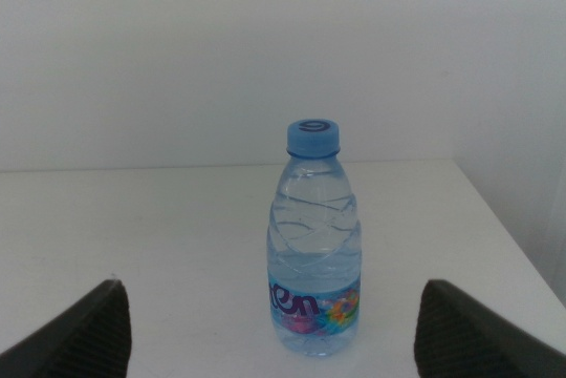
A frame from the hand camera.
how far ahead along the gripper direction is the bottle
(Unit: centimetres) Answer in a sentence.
In the pointing direction, the distance still to close between the jaws and the bottle is 16.8 cm.
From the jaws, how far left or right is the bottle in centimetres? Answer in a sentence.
Relative to the jaws, the side-to-side position of the bottle is 3.6 cm to the right.
